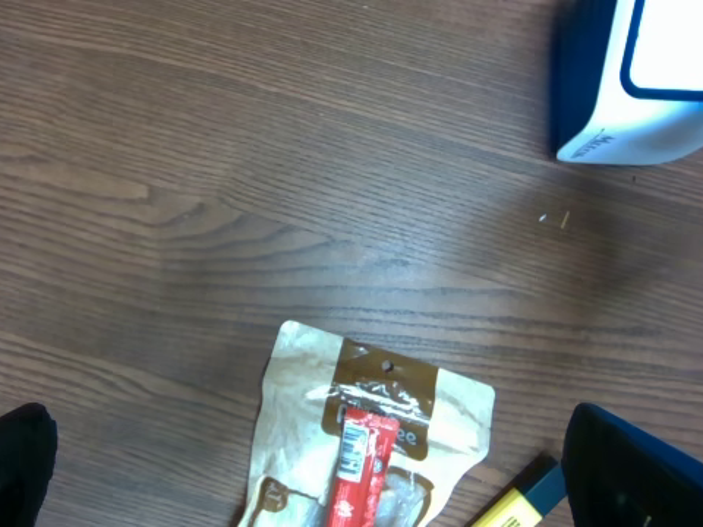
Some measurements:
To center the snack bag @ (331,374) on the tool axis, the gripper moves 1.9 centimeters to the right and 13.3 centimeters down.
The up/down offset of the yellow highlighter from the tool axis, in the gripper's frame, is 20.6 centimeters down.
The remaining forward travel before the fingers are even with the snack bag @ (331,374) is 18.3 centimeters.
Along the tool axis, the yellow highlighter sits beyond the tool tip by 14.2 centimeters.
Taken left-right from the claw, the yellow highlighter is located 15.1 centimeters to the right.
